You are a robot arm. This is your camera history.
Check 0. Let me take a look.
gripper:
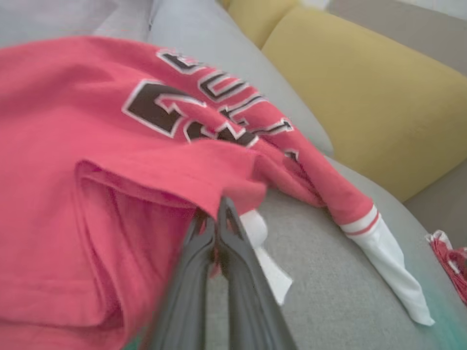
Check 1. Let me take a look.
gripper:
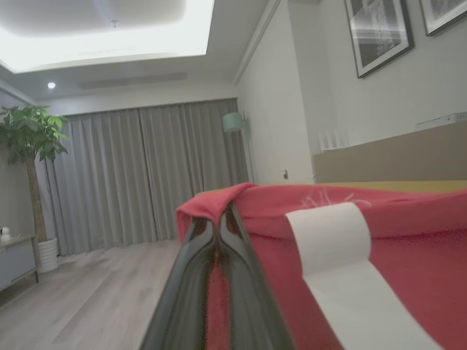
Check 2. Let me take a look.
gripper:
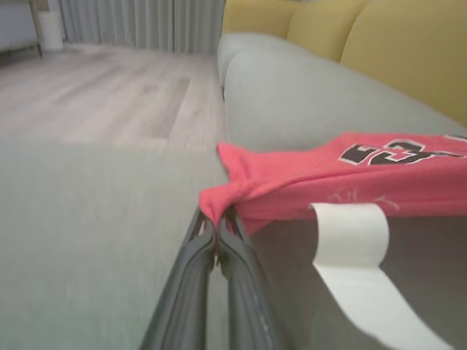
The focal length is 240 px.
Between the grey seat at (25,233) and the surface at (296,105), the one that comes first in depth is the grey seat at (25,233).
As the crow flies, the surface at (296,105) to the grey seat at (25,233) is 535 millimetres.
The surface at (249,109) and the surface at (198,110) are 856 millimetres apart.
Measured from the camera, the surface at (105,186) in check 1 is 3270 millimetres away.
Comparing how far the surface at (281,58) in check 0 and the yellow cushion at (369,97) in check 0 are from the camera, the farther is the surface at (281,58) in check 0.
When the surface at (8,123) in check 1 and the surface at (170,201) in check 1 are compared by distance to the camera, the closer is the surface at (8,123) in check 1.
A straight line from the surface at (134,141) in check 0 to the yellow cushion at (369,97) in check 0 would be 789 millimetres long.
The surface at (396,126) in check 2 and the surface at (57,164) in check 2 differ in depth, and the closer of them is the surface at (57,164) in check 2.
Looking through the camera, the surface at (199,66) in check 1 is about 3179 millimetres away.
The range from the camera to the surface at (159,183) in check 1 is 3443 millimetres.
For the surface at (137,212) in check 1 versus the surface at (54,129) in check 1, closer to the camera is the surface at (54,129) in check 1.
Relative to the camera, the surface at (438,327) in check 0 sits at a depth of 247 millimetres.
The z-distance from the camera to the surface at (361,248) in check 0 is 253 millimetres.
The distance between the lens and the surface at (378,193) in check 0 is 528 millimetres.
